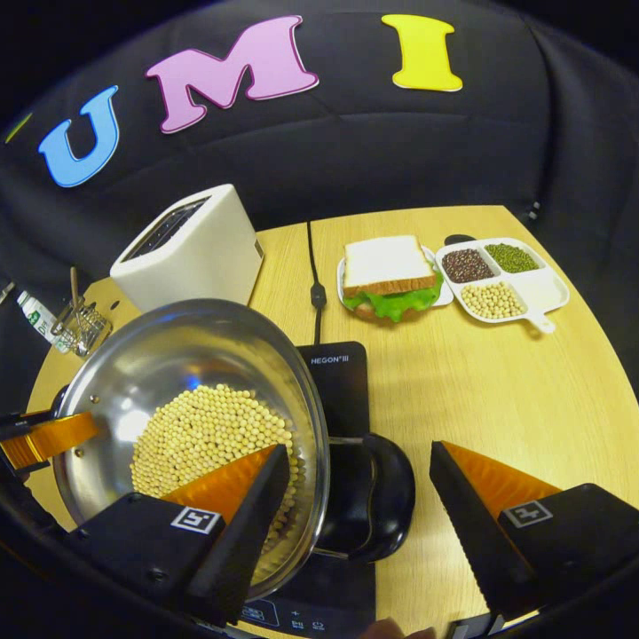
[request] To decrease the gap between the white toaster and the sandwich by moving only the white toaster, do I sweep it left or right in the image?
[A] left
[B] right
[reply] [B]
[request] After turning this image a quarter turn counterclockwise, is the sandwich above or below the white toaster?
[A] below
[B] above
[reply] [B]
